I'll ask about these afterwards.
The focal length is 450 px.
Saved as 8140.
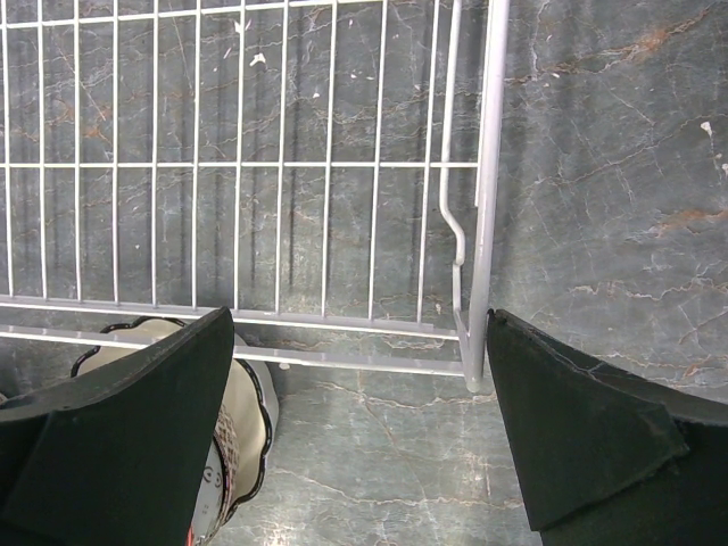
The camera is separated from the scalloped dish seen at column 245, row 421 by 26.0 centimetres.
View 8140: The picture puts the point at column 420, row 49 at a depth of 26.7 centimetres.
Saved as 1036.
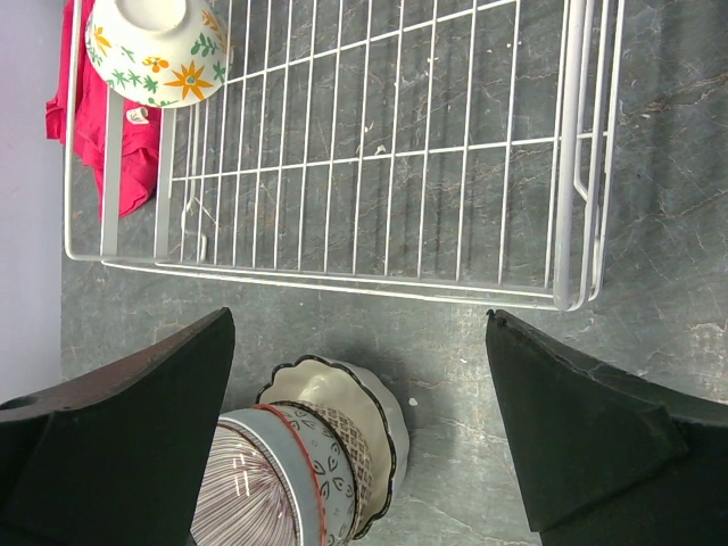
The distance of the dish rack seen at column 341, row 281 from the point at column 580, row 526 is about 30.5 centimetres.
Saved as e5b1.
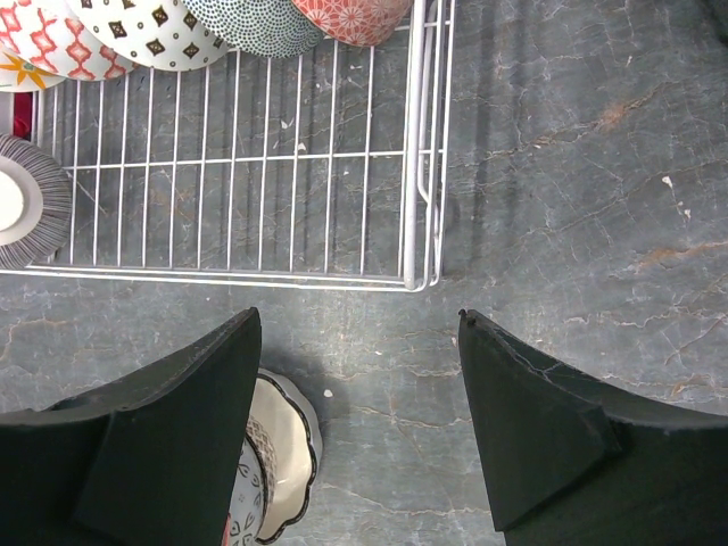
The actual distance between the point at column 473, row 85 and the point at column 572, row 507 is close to 31.3 centimetres.
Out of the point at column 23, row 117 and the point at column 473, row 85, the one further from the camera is the point at column 23, row 117.
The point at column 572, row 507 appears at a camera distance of 7.3 centimetres.
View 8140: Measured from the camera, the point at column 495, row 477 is 28.2 centimetres away.
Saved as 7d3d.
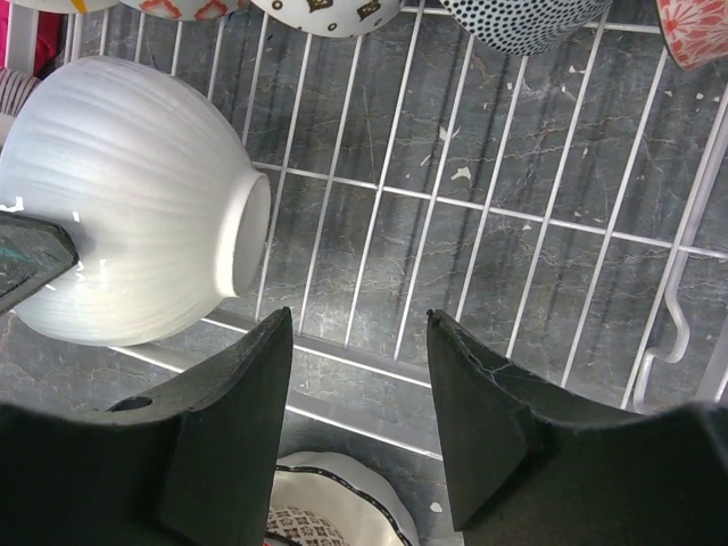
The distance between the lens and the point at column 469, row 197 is 25.0 centimetres.
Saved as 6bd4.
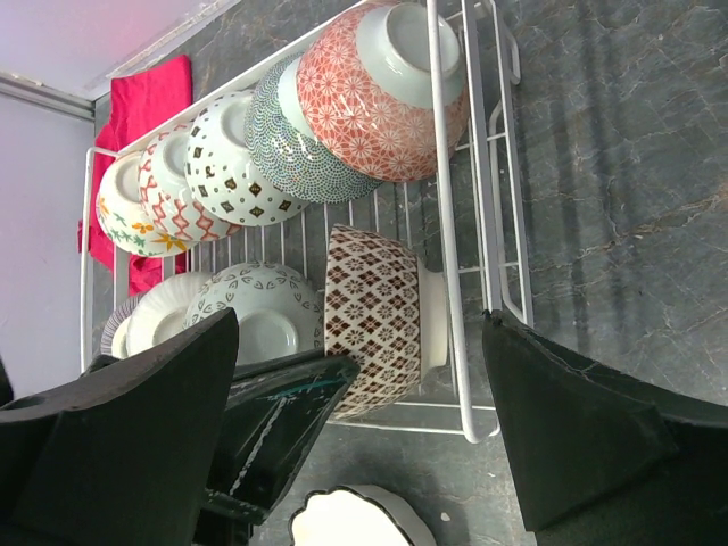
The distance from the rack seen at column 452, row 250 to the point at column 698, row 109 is 19.2 centimetres.
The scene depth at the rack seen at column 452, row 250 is 19.8 centimetres.
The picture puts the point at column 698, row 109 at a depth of 26.0 centimetres.
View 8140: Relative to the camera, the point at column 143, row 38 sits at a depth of 30.1 centimetres.
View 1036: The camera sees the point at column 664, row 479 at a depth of 6.2 centimetres.
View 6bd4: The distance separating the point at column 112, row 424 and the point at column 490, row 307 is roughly 17.7 centimetres.
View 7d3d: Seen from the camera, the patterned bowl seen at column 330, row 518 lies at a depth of 25.0 centimetres.
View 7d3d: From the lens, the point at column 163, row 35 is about 29.4 centimetres away.
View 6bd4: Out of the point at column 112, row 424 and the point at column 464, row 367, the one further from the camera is the point at column 464, row 367.
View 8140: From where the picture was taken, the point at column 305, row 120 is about 28.5 centimetres away.
